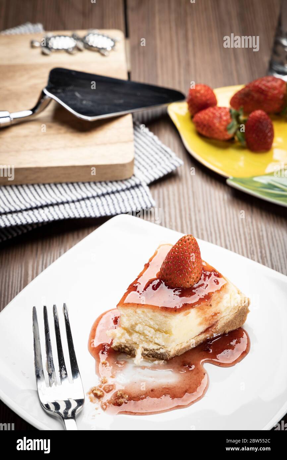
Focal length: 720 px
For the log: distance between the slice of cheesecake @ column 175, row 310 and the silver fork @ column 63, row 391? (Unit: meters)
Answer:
0.085 m.
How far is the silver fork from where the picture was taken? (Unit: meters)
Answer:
0.428 m.
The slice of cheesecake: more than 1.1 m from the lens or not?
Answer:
Nope.
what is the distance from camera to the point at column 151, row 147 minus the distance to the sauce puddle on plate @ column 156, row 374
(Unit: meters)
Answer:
0.177 m.
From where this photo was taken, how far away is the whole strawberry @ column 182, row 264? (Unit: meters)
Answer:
0.454 m.
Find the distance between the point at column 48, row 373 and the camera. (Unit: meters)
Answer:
0.433 m.
